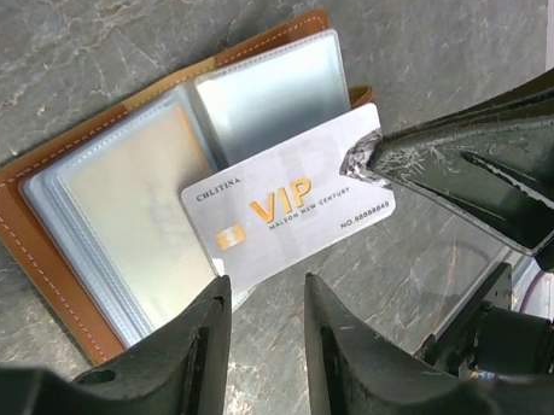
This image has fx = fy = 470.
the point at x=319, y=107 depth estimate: 200 millimeters
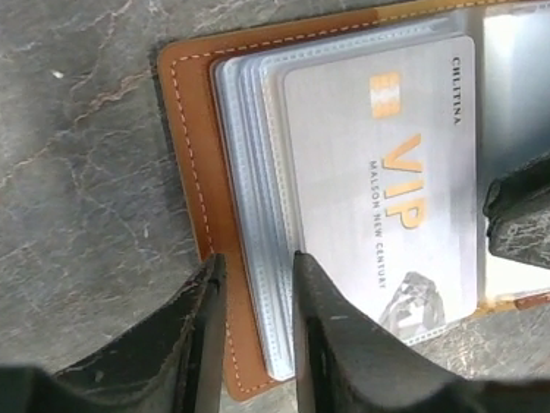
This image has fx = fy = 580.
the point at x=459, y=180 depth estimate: 164 millimeters
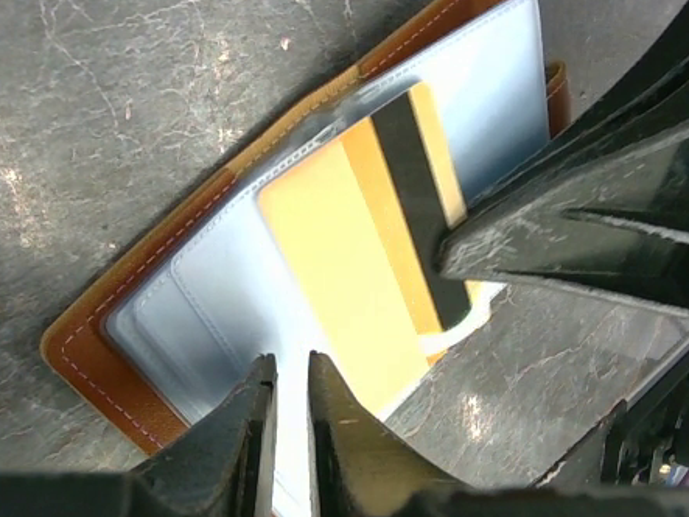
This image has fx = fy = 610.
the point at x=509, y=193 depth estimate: 176 millimeters
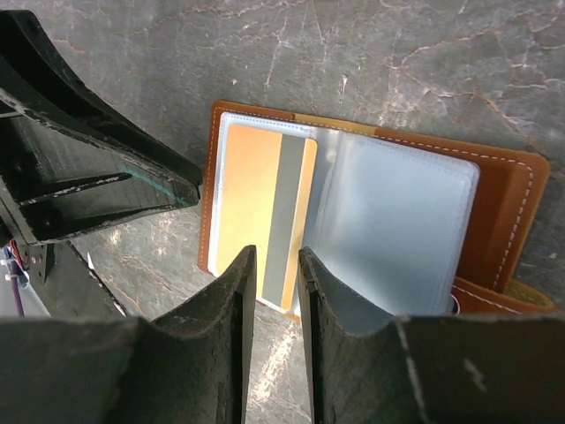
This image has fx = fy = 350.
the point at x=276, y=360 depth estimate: 201 millimeters
